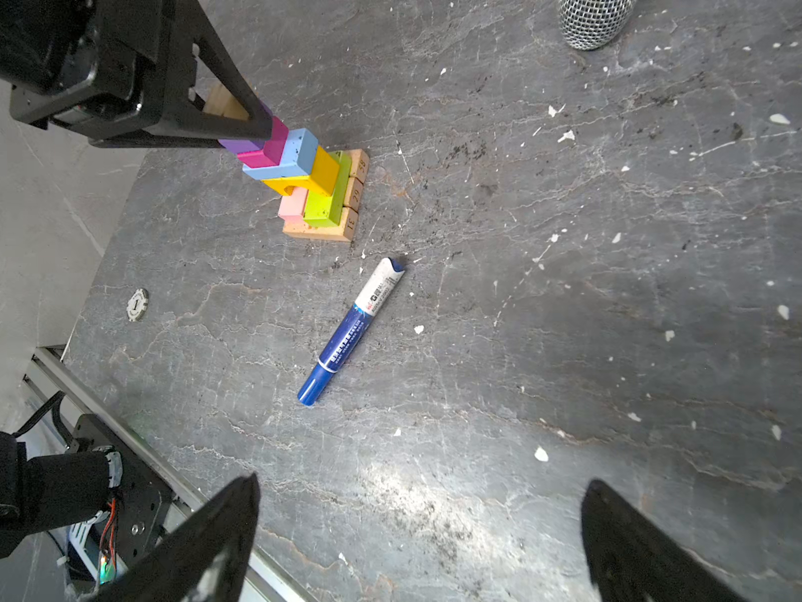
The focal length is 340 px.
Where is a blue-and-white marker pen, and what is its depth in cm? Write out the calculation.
Position in the image: (388, 272)
Endpoints: (303, 404), (396, 261)
Apparent size = √((396 − 303)² + (404 − 261)²) = 171 px
Actual size ≈ 12.9 cm
Depth = focal length × actual size ÷ apparent size = 340 × 12.9 ÷ 171 = 25.6 cm
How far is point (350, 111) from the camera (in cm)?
34.1
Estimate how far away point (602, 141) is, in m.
0.229
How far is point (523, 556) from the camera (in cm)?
19.5
